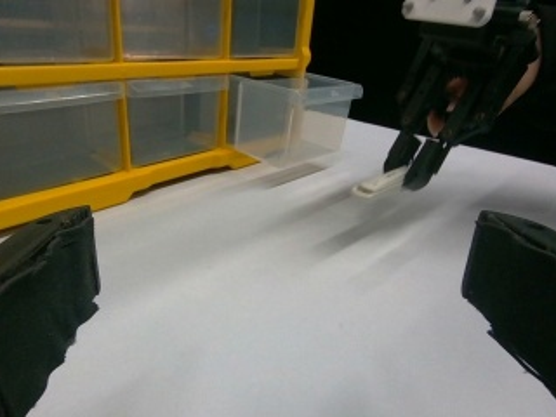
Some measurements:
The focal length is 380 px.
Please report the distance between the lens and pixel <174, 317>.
21.6cm
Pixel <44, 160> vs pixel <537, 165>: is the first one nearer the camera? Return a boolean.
true
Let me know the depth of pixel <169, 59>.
33.7cm
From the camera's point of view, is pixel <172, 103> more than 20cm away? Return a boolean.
true
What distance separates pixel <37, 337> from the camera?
6.8cm
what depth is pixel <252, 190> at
39.4cm
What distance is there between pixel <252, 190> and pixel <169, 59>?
14.9cm
